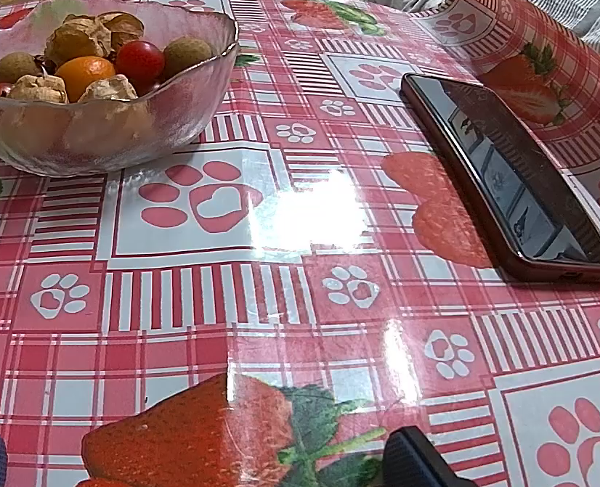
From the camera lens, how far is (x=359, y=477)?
110 mm

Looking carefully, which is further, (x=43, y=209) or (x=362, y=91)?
(x=362, y=91)

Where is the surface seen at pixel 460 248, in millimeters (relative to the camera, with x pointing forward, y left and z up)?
(182, -68, 0)

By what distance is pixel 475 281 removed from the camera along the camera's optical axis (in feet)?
0.559

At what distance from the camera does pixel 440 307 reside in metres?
0.157

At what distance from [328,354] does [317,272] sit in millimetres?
33

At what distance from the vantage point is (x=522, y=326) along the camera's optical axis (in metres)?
0.159

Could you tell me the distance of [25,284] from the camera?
0.427ft

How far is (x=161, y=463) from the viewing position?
0.101 metres

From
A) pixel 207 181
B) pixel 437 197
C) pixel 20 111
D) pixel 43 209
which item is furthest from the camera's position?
pixel 437 197

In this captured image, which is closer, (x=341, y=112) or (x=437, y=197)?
(x=437, y=197)

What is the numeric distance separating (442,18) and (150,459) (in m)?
0.462

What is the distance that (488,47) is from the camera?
13.92 inches

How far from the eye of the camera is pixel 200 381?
0.120m

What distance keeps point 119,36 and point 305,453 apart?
20.6cm

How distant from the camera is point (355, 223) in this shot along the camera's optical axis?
179 millimetres

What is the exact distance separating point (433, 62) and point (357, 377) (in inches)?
11.38

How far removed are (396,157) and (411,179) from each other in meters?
0.017

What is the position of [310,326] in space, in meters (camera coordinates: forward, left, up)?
(0.141, -0.004, -0.026)

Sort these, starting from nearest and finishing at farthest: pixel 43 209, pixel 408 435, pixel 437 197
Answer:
pixel 408 435
pixel 43 209
pixel 437 197

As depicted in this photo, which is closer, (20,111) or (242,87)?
(20,111)

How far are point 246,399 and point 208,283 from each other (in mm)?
43

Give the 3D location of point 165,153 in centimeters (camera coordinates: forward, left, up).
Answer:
(17.9, 5.4, 3.9)
